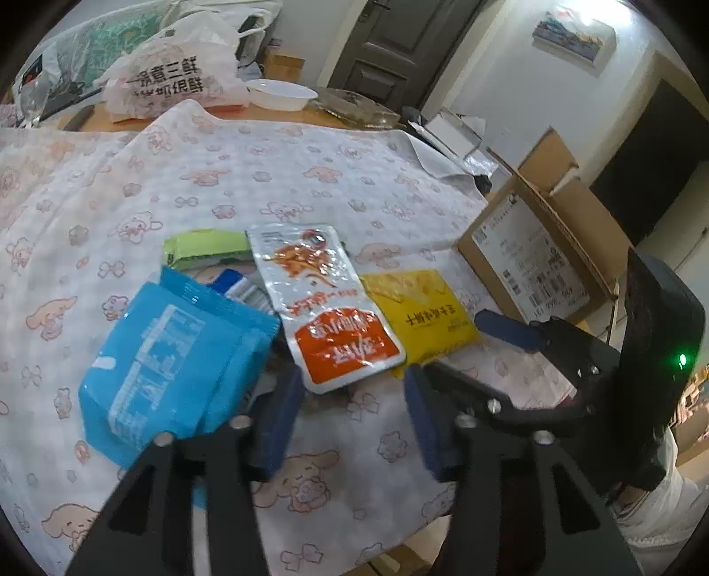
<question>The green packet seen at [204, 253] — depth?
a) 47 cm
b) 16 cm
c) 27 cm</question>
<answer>b) 16 cm</answer>
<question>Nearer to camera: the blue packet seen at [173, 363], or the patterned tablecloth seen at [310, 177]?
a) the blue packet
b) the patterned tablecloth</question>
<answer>a) the blue packet</answer>
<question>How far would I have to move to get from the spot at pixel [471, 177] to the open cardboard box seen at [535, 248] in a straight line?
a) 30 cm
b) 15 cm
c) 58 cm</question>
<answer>a) 30 cm</answer>
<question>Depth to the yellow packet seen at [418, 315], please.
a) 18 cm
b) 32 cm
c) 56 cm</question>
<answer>a) 18 cm</answer>
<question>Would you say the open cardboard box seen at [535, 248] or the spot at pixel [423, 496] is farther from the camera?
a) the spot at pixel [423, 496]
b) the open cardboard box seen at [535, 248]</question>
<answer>b) the open cardboard box seen at [535, 248]</answer>
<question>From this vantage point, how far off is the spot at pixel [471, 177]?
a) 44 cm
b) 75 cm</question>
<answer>a) 44 cm</answer>
